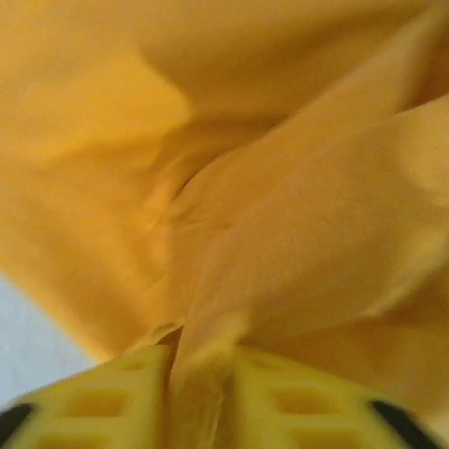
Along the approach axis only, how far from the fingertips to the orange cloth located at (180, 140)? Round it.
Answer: Approximately 12 centimetres.
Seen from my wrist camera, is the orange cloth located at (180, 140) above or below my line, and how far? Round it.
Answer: Offset is 3 centimetres up.
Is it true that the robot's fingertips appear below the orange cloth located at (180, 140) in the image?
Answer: Yes.
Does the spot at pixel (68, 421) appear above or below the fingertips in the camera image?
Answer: The spot at pixel (68, 421) appears below the fingertips in the camera image.
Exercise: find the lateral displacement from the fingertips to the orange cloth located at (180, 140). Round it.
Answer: Around 1 centimetre left.
